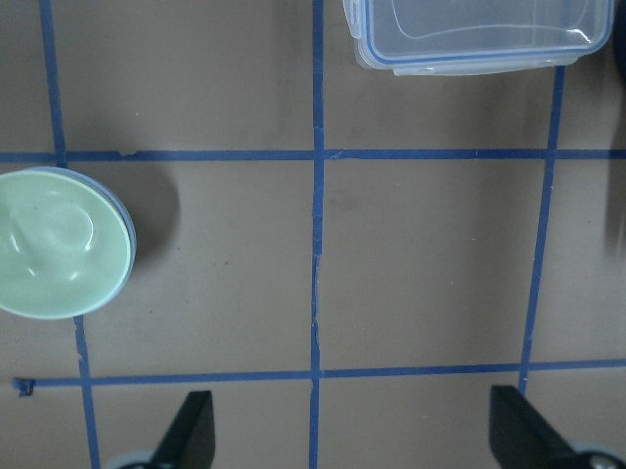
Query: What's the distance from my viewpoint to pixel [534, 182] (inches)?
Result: 18.3
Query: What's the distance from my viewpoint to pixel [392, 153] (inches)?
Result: 17.7
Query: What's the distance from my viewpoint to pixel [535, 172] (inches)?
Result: 18.3
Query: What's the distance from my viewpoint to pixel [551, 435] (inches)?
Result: 4.5
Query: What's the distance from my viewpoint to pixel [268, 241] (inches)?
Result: 18.3
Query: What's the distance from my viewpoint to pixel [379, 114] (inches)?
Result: 17.4
